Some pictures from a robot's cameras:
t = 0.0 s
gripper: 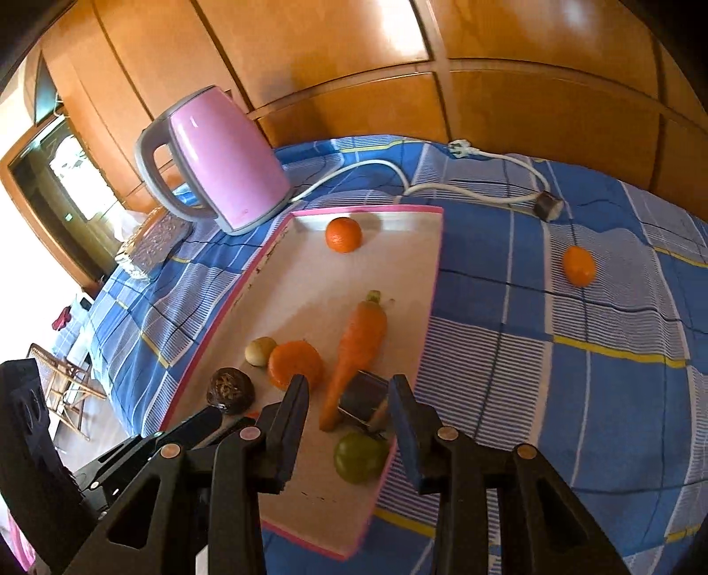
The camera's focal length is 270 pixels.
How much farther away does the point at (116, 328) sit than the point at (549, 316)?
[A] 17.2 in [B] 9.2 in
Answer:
B
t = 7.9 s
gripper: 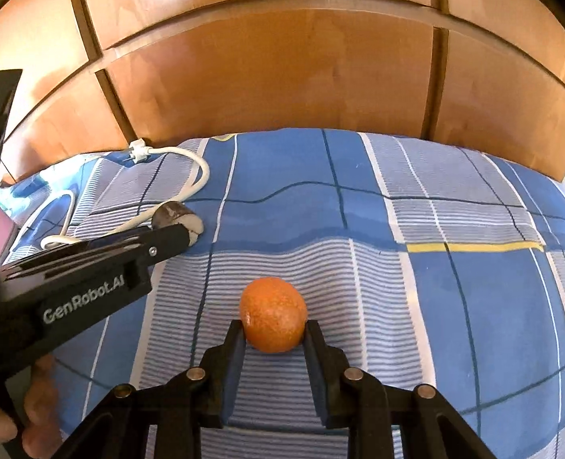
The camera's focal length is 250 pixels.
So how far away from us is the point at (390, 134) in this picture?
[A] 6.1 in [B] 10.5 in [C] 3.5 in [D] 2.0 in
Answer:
B
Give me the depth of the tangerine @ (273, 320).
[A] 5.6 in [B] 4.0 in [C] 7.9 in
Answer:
B
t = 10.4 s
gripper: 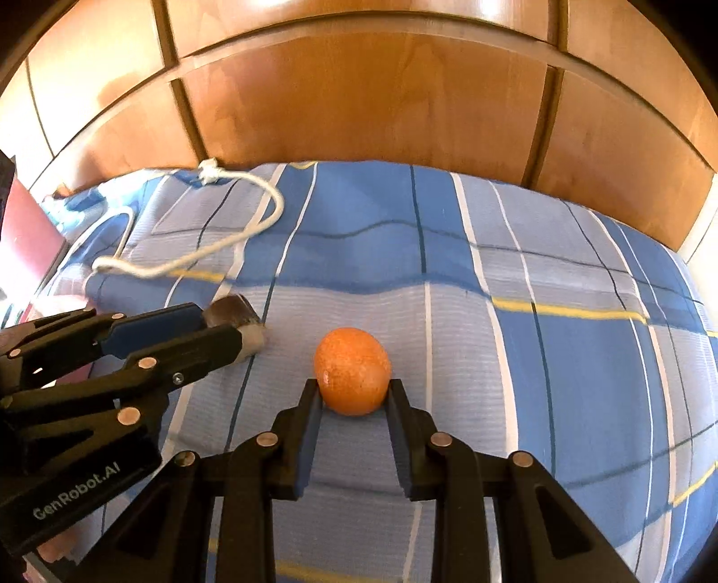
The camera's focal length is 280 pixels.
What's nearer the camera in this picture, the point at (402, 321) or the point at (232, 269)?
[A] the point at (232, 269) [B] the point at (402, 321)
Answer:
B
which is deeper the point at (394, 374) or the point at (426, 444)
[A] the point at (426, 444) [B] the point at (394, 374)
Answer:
B
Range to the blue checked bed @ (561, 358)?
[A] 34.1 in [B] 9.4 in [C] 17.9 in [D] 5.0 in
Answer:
D
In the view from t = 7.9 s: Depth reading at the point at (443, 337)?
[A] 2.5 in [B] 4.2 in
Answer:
B
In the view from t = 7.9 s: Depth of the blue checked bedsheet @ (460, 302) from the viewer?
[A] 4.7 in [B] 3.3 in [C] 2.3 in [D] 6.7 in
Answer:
A
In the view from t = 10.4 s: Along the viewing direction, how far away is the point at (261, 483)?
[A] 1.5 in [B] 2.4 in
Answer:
B
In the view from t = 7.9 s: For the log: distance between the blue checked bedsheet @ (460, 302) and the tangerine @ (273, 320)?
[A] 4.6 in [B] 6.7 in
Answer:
A
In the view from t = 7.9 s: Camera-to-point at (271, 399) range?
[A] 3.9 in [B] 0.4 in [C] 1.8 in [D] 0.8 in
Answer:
A
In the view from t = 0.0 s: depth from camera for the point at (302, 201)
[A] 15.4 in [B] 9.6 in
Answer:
A
